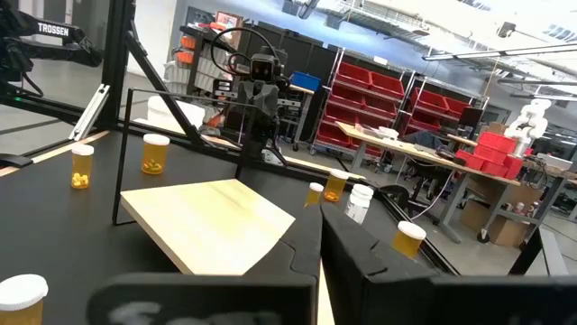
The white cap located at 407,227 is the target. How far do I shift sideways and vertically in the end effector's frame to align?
Right by 18.7 cm; down by 21.7 cm.

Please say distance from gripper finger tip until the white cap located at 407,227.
43.5 cm.

